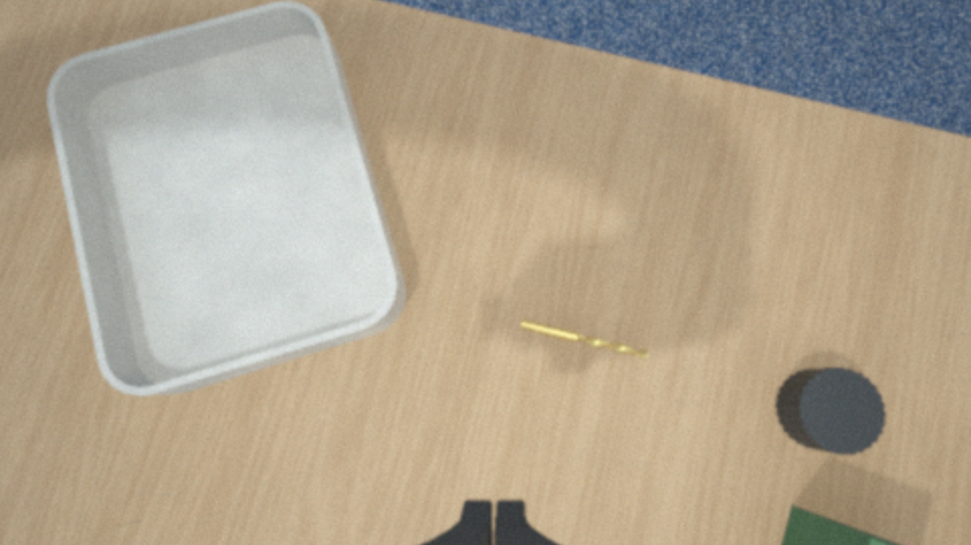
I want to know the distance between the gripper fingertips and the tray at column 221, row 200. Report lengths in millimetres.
around 248 millimetres
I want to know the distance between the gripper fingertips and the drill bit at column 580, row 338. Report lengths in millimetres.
around 139 millimetres
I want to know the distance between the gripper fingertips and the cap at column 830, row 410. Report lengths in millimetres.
around 198 millimetres
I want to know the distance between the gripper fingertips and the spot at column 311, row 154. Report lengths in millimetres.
around 239 millimetres
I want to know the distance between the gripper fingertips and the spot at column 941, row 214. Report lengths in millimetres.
around 322 millimetres
